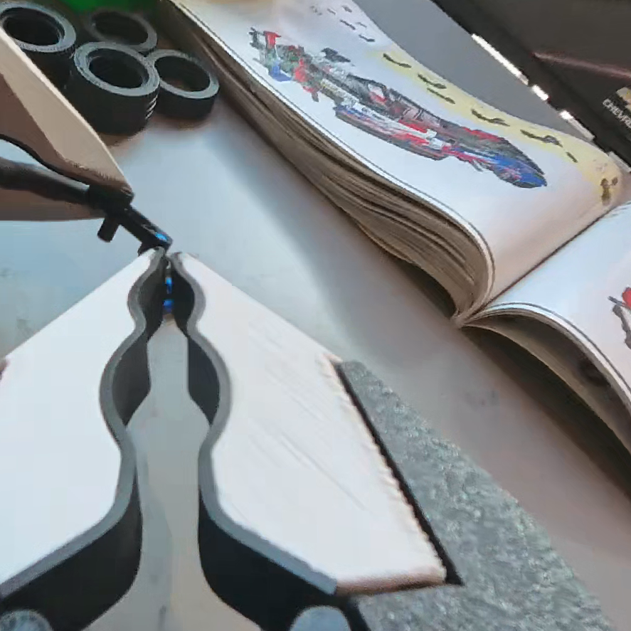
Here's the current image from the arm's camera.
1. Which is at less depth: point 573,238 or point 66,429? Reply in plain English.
Depth-wise, of point 573,238 and point 66,429, the nearer is point 66,429.
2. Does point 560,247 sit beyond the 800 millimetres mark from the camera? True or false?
False
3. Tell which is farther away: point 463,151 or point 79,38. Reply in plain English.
Ranking point 463,151 and point 79,38 by depth, the farther comes out as point 463,151.
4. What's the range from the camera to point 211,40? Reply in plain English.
From the lens, point 211,40 is about 311 millimetres away.
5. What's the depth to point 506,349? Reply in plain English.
Point 506,349 sits 304 millimetres from the camera.
